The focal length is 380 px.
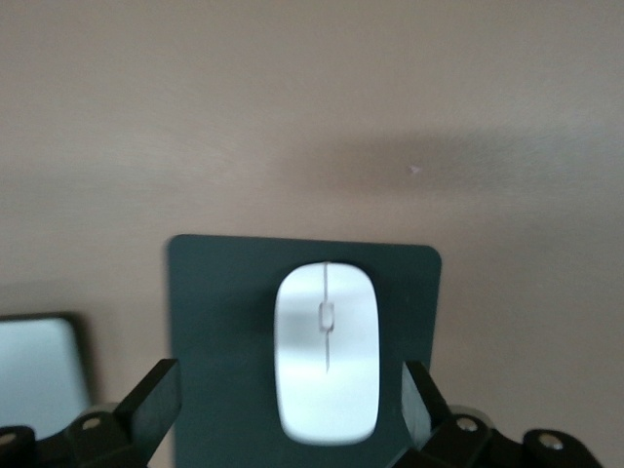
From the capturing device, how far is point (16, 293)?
0.232 meters

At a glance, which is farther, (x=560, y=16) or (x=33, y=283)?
(x=33, y=283)

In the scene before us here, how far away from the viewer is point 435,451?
94mm

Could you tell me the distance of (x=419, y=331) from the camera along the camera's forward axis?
23.0 cm

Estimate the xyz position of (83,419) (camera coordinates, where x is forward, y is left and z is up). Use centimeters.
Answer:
(11.1, 6.9, -5.4)

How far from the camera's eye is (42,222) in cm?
22.4

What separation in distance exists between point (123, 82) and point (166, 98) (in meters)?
0.025

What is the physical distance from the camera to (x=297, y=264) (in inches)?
8.87

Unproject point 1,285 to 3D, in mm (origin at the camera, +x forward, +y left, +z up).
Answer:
(231, 194, -29)

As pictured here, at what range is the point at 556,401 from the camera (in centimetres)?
23.7

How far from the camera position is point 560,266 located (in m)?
0.222

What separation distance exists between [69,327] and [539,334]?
0.935 feet

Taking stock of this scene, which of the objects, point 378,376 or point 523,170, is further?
point 378,376

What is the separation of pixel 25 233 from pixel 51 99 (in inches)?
3.17

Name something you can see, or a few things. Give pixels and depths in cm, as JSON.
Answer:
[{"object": "silver laptop", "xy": [39, 374], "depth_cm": 22.9}, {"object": "white mouse", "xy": [325, 367], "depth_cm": 21.2}]

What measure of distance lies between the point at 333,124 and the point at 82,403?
0.748ft

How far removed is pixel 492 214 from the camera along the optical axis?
0.712ft
